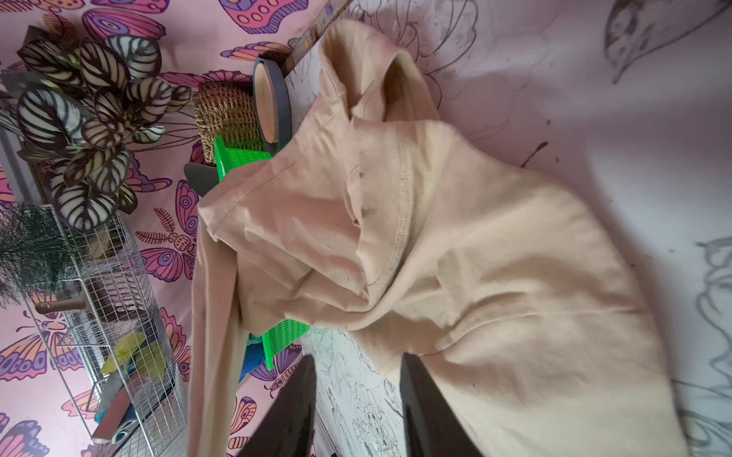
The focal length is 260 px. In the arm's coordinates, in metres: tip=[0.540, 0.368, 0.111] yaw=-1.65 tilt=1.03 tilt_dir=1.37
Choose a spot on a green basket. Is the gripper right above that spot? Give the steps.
Green basket: at (288, 330)
Where the gripper would land: (494, 299)
Gap right in the picture ≈ -0.322 m
Gap up in the picture ≈ -0.248 m
Picture right, in the arm's axes = (cos(yaw), sin(yaw)) = (cos(-1.65), sin(-1.65)) = (-0.079, -0.997)
Picture up, in the arm's axes = (-sin(yaw), cos(yaw)) = (0.997, -0.079)
Move = gap right × picture right + gap up × picture up = -0.322 × (-0.079, -0.997) + (-0.248) × (0.997, -0.079) = (-0.222, 0.341) m
Goal = tip + move = (0.540, 0.368) + (-0.222, 0.341) = (0.318, 0.709) m
Length of the move = √((-0.222)² + 0.341²) = 0.407 m
Lined up (within 0.02 m)? 0.407 ≥ 0.02, so no
